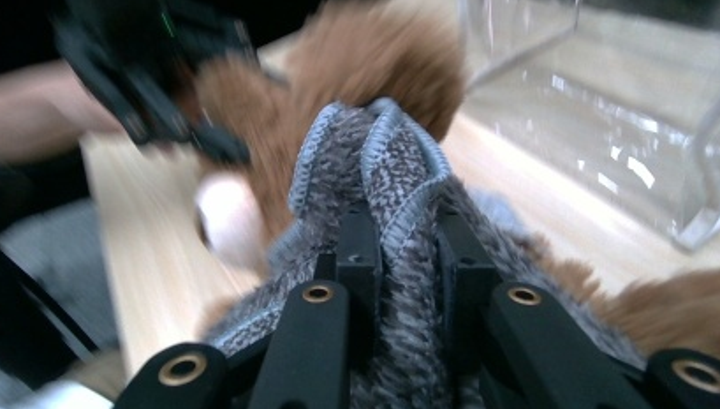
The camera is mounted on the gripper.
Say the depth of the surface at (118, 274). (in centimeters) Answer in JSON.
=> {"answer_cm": 31.3}
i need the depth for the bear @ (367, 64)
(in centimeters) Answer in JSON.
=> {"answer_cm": 16.2}
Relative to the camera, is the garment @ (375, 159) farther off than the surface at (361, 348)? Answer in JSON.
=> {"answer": true}
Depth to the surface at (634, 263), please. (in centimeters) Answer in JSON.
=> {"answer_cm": 23.5}
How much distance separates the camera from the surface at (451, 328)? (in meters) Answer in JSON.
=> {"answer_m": 0.076}
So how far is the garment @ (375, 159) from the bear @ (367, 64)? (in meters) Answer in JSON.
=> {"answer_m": 0.074}
